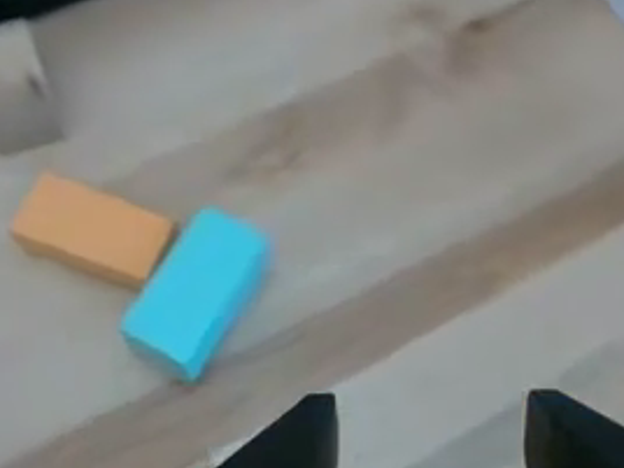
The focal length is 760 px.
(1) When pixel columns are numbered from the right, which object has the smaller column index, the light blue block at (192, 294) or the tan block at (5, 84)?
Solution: the light blue block
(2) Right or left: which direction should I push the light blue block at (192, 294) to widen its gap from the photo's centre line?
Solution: left
